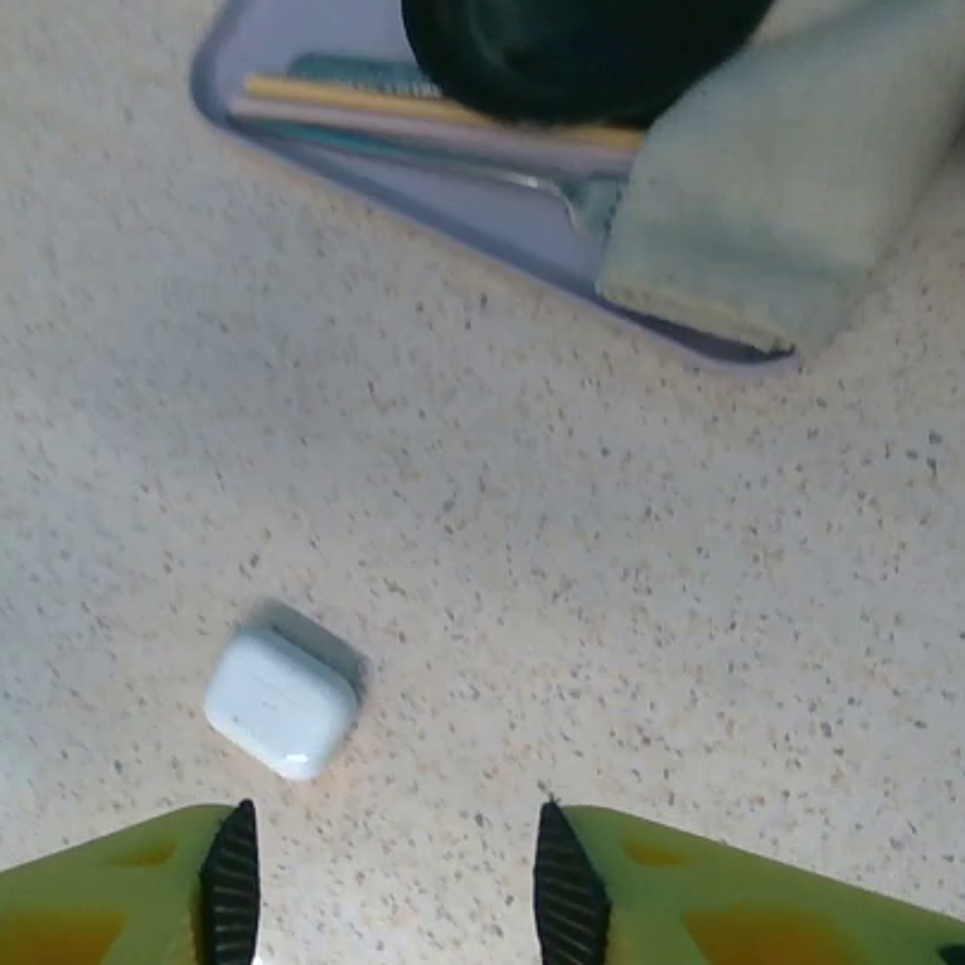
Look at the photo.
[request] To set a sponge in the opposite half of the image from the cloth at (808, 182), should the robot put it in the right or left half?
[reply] Left
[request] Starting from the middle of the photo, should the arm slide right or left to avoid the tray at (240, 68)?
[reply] Right
